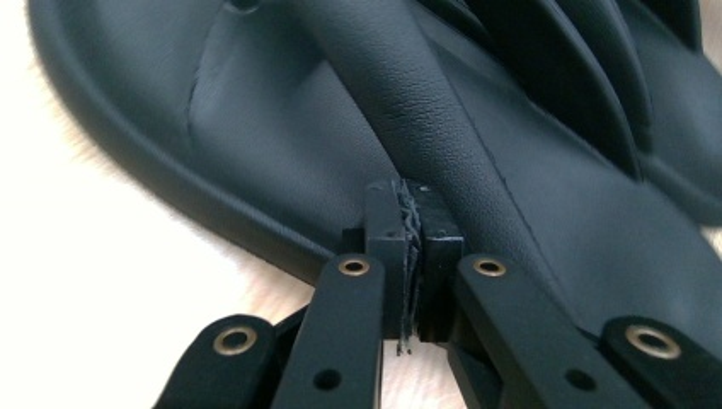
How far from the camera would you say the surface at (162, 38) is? 11.2 centimetres
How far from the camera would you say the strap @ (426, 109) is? 9.8 centimetres
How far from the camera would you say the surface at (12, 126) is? 11.2 centimetres
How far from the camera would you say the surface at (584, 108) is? 18.1 centimetres
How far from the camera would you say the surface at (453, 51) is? 17.9 centimetres
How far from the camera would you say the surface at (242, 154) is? 11.0 centimetres
